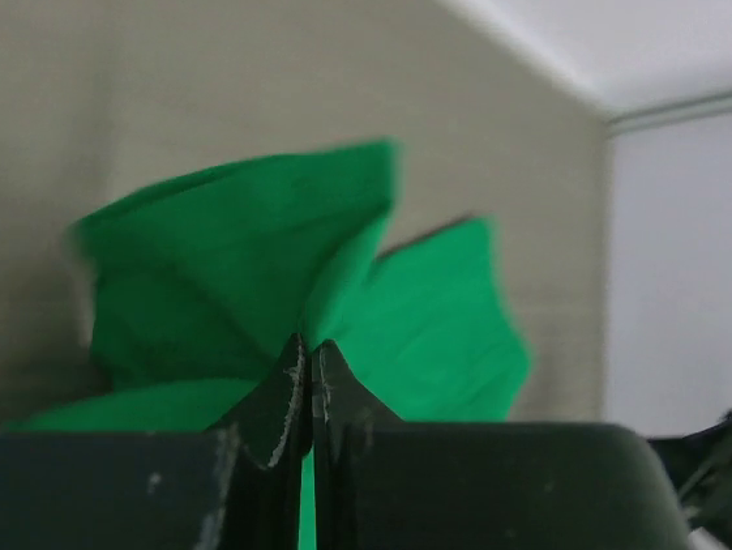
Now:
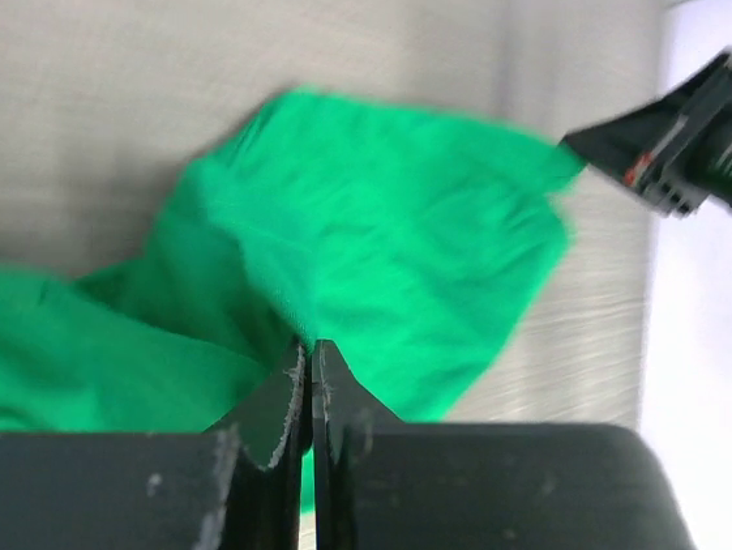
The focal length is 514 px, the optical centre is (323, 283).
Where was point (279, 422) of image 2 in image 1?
on the gripper
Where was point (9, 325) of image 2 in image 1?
out of view
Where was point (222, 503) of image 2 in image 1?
on the gripper
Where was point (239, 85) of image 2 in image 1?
hidden
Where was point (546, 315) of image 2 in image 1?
hidden
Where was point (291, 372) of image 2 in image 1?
on the gripper
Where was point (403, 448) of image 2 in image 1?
on the gripper
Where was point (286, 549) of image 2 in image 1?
on the gripper
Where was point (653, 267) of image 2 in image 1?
[605, 376]
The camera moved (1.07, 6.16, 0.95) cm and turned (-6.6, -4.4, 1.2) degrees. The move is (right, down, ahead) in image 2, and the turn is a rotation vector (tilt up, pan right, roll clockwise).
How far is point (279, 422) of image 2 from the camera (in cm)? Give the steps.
In image 1: it moves with the camera, so can't triangulate
Depth ~ 8.5 cm
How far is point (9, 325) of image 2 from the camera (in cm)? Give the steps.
In image 1: out of view, so can't triangulate
Depth ~ 20.2 cm
